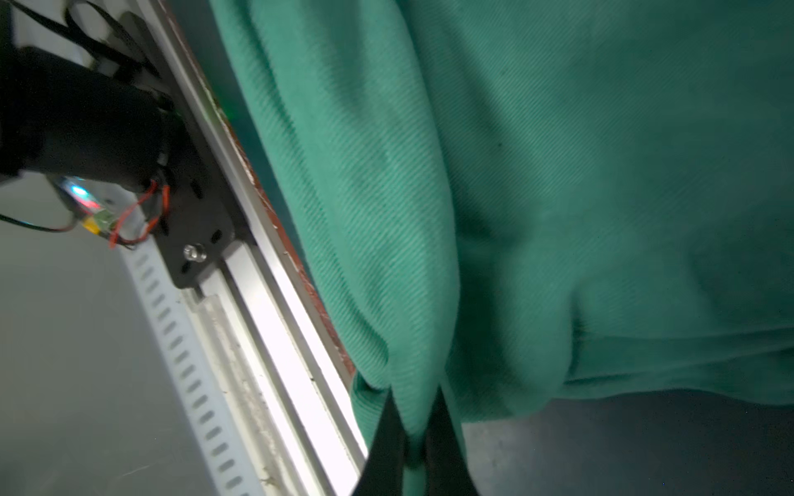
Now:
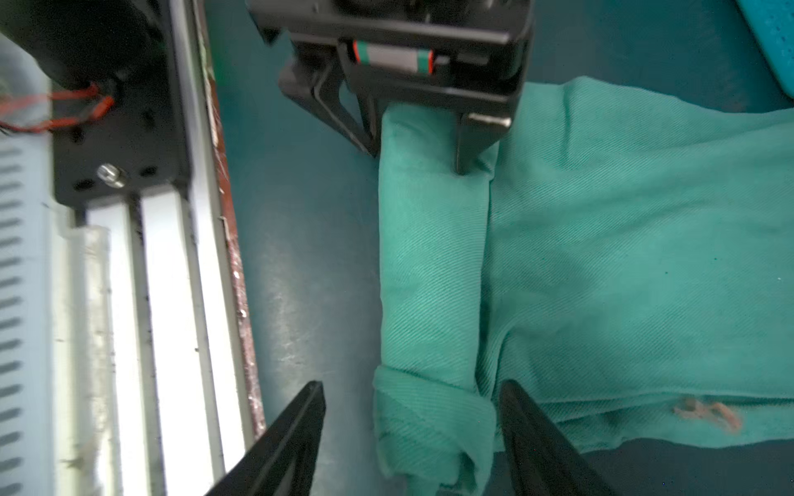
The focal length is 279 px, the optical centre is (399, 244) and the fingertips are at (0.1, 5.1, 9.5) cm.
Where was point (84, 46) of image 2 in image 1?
[129, 152]
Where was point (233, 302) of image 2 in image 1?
[321, 322]
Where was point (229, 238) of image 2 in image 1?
[298, 270]
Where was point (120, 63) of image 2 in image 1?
[153, 153]
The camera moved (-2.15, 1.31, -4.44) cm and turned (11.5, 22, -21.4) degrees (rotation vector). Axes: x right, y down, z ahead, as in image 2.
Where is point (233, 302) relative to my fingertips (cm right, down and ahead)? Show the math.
In image 1: (321, 322)
Lens distortion: small
Corrected for the turn = (321, 322) rotated by (-11.5, -22, 21.4) degrees = (126, 344)
Disparity in x = 126 - 233 = -107 px
Pixels from centre = 126 - 399 = -273 px
Depth = (focal length * move right - pixels from centre * move ahead) / disparity = (279 * (-2.15) - (-273) * (-4.44)) / (-107) = (-599.85 - 1212.12) / (-107) = -1811.97 / (-107) = 16.9 cm
Right of the camera ≈ -10.1 cm
Down from the camera ≈ 3.3 cm
From the fingertips = (right, down, depth) - fingertips = (-10.1, 3.3, 16.9) - (0.1, 5.1, 9.5) = (-10.2, -1.8, 7.4) cm
Would the fingertips close on that exact spot? no
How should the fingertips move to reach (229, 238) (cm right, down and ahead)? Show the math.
In image 1: (298, 270)
Lens distortion: small
Corrected for the turn = (298, 270) rotated by (-11.5, -22, 21.4) degrees = (129, 267)
Disparity in x = 129 - 229 = -100 px
Pixels from centre = 129 - 399 = -270 px
Depth = (focal length * move right - pixels from centre * move ahead) / disparity = (279 * (-2.15) - (-270) * (-4.44)) / (-100) = (-599.85 - 1198.8) / (-100) = -1798.65 / (-100) = 18.0 cm
Right of the camera = (x - centre x) * depth / focal length = (229 - 399) * 18.0 / 279 = -11.0 cm
Down from the camera = (y - centre y) * depth / focal length = (238 - 244) * 18.0 / 279 = -0.4 cm
From the fingertips = (right, down, depth) - fingertips = (-11.0, -0.4, 18.0) - (0.1, 5.1, 9.5) = (-11.1, -5.5, 8.5) cm
Would the fingertips close on that exact spot? no
